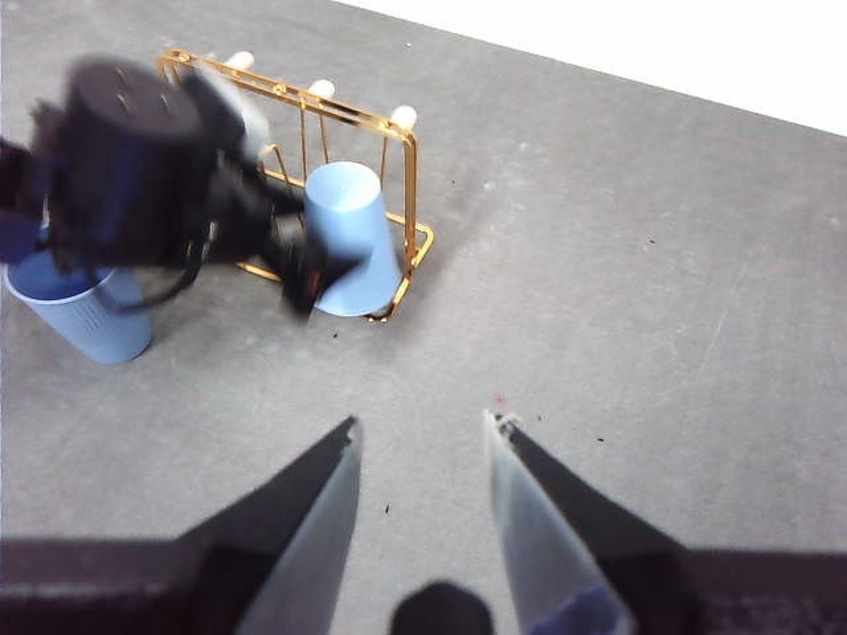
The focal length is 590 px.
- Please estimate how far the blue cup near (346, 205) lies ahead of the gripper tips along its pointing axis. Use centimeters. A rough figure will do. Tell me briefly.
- The axial distance from the jaws to the blue cup near (346, 205) is 33 cm.
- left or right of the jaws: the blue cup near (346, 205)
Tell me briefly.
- The blue cup near (346, 205) is positioned to the gripper's left.
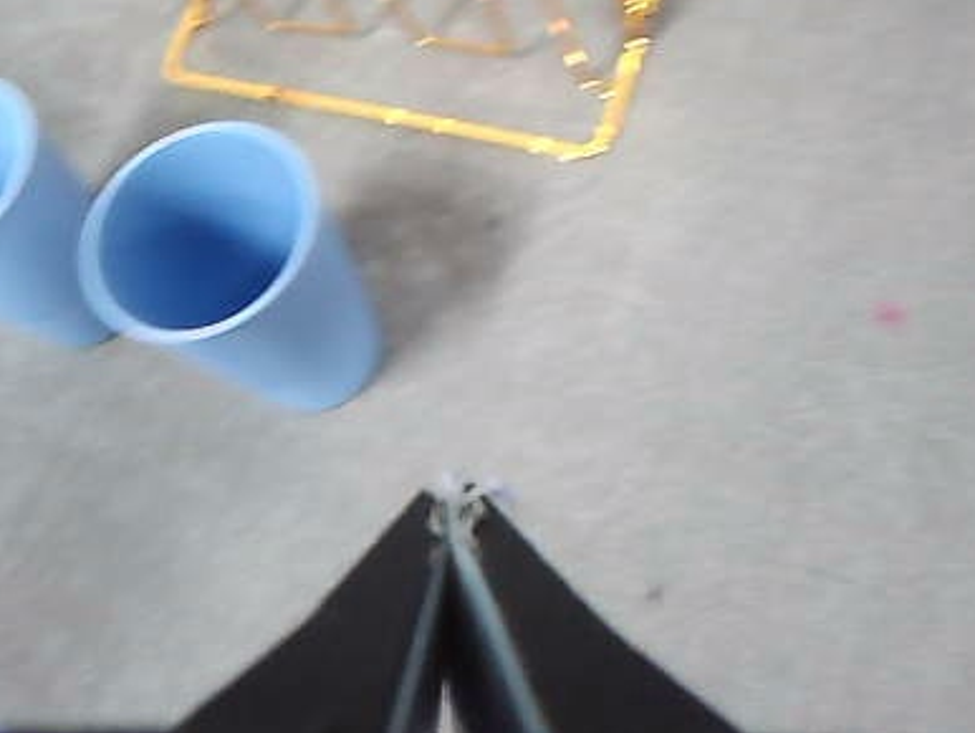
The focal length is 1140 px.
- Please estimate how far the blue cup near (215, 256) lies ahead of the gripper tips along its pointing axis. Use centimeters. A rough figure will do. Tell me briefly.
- The axial distance from the jaws to the blue cup near (215, 256) is 32 cm.
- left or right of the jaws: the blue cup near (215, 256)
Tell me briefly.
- The blue cup near (215, 256) is positioned to the gripper's left.
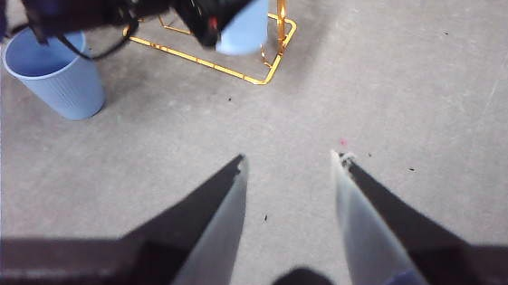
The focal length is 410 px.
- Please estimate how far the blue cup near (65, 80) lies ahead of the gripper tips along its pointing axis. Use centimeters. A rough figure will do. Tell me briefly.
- The axial distance from the jaws to the blue cup near (65, 80) is 30 cm.
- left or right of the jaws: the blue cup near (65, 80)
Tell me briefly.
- The blue cup near (65, 80) is positioned to the gripper's left.
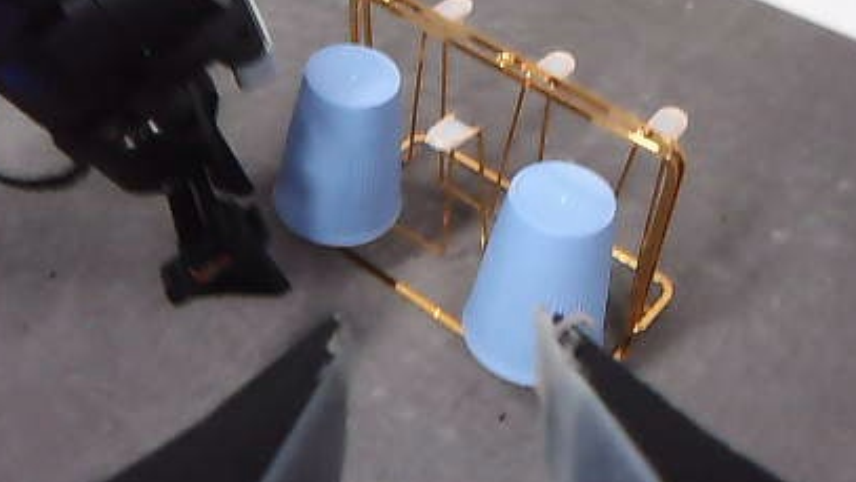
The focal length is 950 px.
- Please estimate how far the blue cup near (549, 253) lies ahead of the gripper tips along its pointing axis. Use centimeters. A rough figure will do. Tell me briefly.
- The axial distance from the jaws to the blue cup near (549, 253) is 32 cm.
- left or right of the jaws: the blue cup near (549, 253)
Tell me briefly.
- The blue cup near (549, 253) is positioned to the gripper's right.
